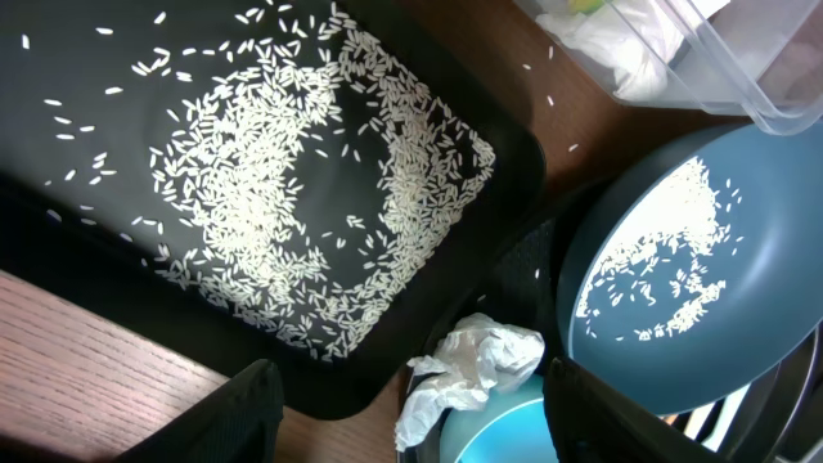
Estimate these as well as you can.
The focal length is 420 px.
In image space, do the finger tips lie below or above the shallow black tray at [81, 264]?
Below.
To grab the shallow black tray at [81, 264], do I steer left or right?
left
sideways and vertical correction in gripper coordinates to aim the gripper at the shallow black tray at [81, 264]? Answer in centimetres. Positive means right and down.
-15.8, 2.8
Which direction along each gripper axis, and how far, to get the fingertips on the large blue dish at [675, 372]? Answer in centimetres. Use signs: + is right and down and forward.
19.1, 15.2, 15.7
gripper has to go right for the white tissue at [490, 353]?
Yes.
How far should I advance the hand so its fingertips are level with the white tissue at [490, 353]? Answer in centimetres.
11.6
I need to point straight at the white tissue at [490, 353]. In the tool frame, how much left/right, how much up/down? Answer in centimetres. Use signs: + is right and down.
4.4, 9.6
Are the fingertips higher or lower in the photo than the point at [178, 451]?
Higher.
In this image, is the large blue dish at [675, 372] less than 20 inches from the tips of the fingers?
Yes.
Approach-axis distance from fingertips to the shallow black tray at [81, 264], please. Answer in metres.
0.099
